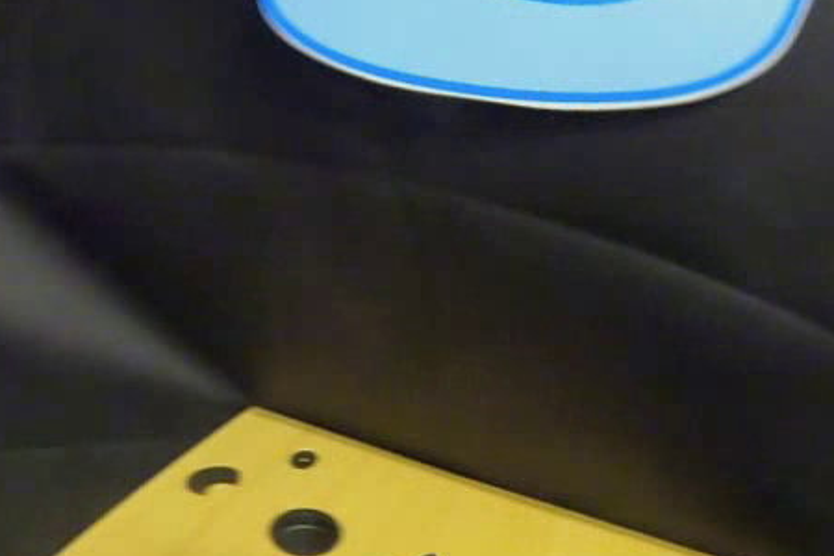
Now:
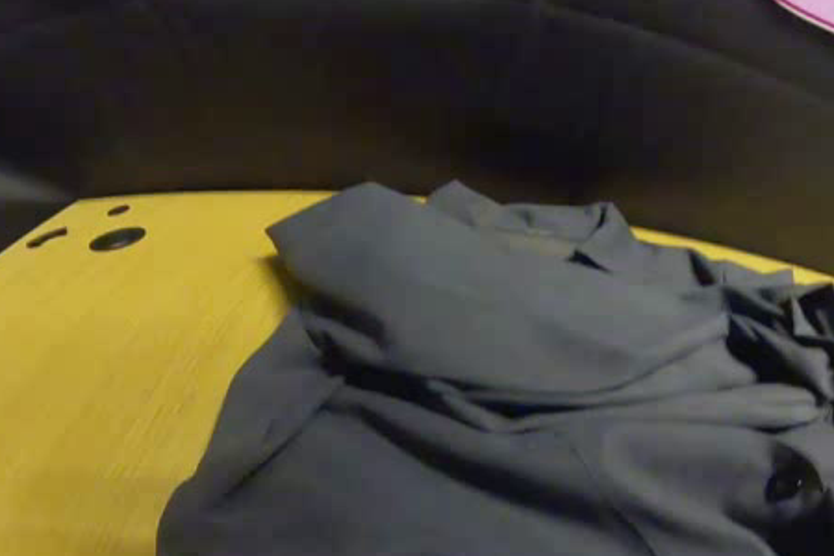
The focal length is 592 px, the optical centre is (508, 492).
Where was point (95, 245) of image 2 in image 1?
[277, 531]
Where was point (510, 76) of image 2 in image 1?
[830, 448]
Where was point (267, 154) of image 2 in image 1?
[501, 452]
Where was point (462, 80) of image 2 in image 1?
[775, 440]
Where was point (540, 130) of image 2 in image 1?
[830, 508]
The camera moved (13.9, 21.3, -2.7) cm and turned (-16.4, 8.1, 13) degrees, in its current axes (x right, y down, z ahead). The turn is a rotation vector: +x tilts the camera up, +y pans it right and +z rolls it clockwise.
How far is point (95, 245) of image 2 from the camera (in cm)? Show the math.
Same point in image 1: (277, 531)
Lens distortion: too large to triangulate
Depth ≈ 38.6 cm
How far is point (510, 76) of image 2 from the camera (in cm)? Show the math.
Same point in image 1: (830, 448)
Lens distortion: too large to triangulate
Depth ≈ 37.8 cm
